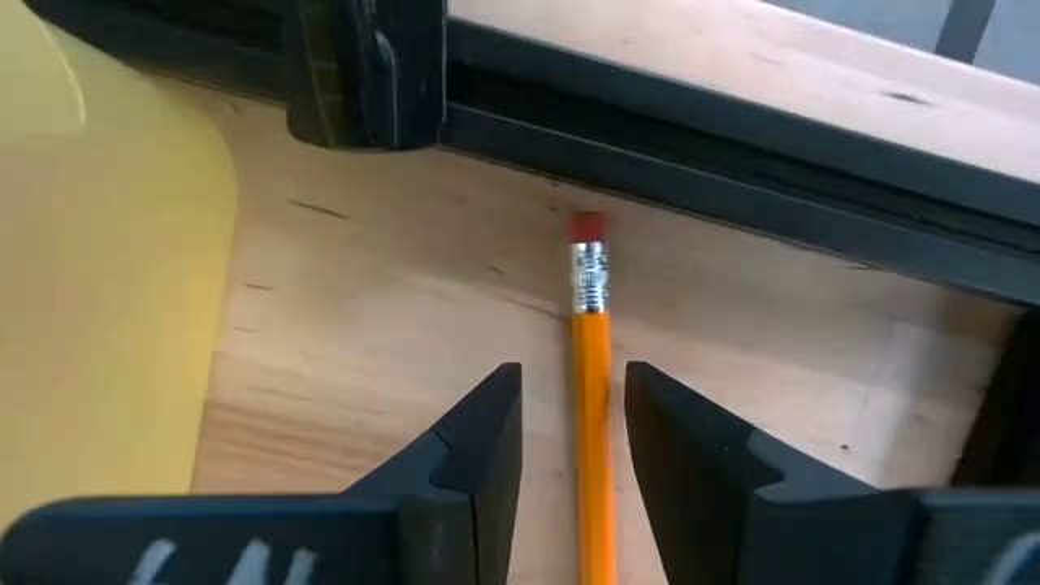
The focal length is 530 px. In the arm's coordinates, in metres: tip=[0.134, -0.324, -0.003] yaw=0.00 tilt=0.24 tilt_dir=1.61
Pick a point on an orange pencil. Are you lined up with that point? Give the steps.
Orange pencil: at (589, 405)
Going straight down, the gripper lands at: (580, 379)
Gap right in the image ≈ 0.002 m
Gap up in the image ≈ -0.006 m
Image right, in the arm's axes = (cos(yaw), sin(yaw)) = (cos(0.00), sin(0.00)) = (1.000, 0.000)
Image up, in the arm's axes = (-sin(yaw), cos(yaw)) = (0.000, 1.000)
Move = gap right × image right + gap up × image up = 0.002 × (1.000, 0.000) + (-0.006) × (0.000, 1.000) = (0.002, -0.006) m
Goal = tip + move = (0.134, -0.324) + (0.002, -0.006) = (0.136, -0.330) m
Distance to move = √(0.002² + (-0.006)²) = 0.006 m
Lined up (within 0.02 m)? 0.006 < 0.02, so yes
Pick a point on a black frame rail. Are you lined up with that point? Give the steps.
Black frame rail: at (683, 155)
Going straight down, the gripper lands at: (580, 379)
Gap right in the image ≈ 0.016 m
Gap up in the image ≈ 0.044 m
Image right, in the arm's axes = (cos(yaw), sin(yaw)) = (cos(0.00), sin(0.00)) = (1.000, 0.000)
Image up, in the arm's axes = (-sin(yaw), cos(yaw)) = (0.000, 1.000)
Move = gap right × image right + gap up × image up = 0.016 × (1.000, 0.000) + 0.044 × (0.000, 1.000) = (0.016, 0.044) m
Goal = tip + move = (0.134, -0.324) + (0.016, 0.044) = (0.150, -0.280) m
Distance to move = √(0.016² + 0.044²) = 0.047 m
Lined up (within 0.02 m)? 0.047 ≥ 0.02, so no
